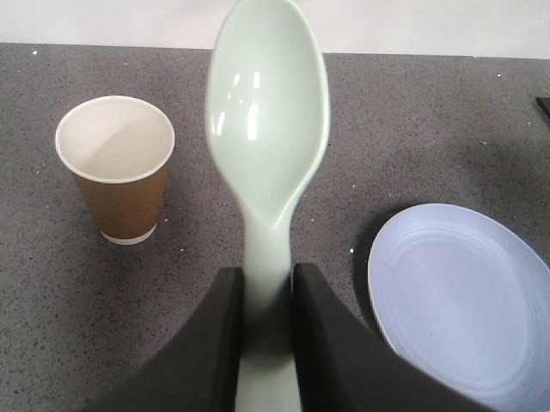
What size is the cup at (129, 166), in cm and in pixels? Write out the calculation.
Physical size ≈ 12.2 cm
Edge pixels: (93, 100), (158, 219)
Size in the image = sqrt((158 - 93)^2 + (219 - 100)^2) = 136 px
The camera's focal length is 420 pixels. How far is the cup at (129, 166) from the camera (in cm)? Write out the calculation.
Depth = focal length * physical size / size in the image = 420 * 12.2 / 136 = 37.7 cm
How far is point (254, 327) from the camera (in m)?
0.107
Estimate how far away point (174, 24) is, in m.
0.578
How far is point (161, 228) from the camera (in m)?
0.440
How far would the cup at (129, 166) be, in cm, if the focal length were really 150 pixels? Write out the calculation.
Depth = focal length * physical size / size in the image = 150 * 12.2 / 136 = 13.5 cm
